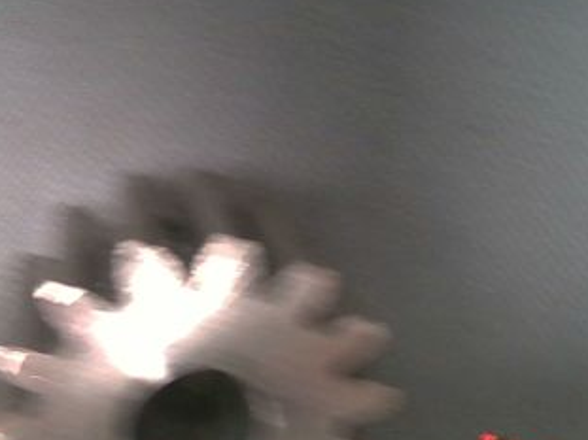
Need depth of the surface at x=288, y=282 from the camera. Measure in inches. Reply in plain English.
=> About 3.1 inches.
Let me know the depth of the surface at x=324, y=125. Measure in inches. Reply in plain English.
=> Close to 3.5 inches.
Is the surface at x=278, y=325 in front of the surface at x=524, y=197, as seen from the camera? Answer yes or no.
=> Yes.
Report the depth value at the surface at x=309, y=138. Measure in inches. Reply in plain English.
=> I'd say 3.5 inches.
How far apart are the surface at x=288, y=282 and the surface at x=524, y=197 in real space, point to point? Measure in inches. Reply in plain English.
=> Roughly 1.5 inches.
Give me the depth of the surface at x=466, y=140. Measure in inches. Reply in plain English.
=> That's 3.7 inches.
